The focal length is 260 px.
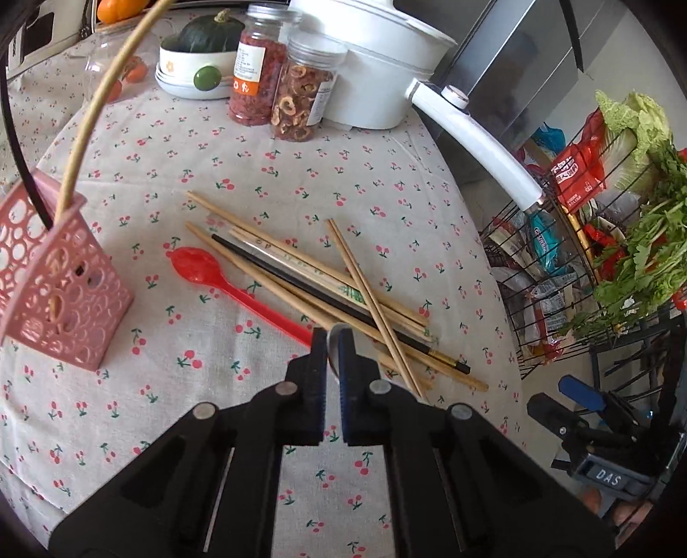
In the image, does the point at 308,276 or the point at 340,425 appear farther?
the point at 308,276

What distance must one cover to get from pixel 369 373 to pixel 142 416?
149 millimetres

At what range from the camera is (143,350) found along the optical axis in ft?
0.45

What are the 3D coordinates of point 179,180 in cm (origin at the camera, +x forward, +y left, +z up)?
(20.4, 14.0, 8.2)

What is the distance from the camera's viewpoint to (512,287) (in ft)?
1.27

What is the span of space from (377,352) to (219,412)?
142 mm

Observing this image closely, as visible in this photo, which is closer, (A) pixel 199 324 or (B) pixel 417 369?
(A) pixel 199 324

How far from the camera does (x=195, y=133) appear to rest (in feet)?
0.77

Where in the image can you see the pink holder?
(56,292)

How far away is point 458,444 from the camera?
2.03 inches

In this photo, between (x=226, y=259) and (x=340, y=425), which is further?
(x=226, y=259)

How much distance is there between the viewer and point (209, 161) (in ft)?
0.73

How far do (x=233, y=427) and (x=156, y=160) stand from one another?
25.6cm

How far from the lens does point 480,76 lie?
1.117ft

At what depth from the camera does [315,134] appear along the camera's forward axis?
0.29 m

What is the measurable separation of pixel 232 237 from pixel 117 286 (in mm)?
99

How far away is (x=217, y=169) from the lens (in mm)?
222

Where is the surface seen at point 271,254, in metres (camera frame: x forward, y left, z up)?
(0.200, 0.047, 0.012)
